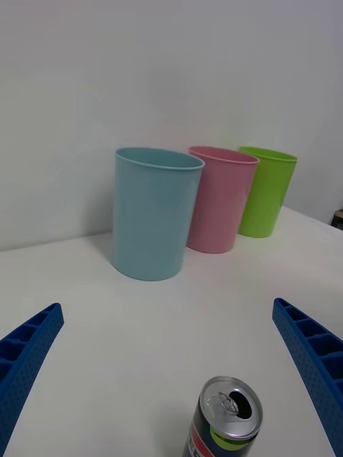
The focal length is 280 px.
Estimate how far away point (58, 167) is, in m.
0.56
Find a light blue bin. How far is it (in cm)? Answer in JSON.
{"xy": [153, 202], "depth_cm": 46.9}
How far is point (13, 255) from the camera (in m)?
0.55
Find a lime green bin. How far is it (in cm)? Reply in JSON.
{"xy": [271, 183], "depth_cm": 71.0}
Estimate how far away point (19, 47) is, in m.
0.45
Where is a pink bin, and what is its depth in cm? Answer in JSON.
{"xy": [225, 183], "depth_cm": 59.4}
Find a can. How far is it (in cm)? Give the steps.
Location: (224, 416)
Edge pixels: (194, 413), (258, 431)
Span in the image = sqrt((258 - 194)**2 + (431 - 413)**2) = 66 px
Real span ~ 5.1 cm
Depth = focal length * real span / span in the image = 280 * 5.1 / 66 = 21.6 cm
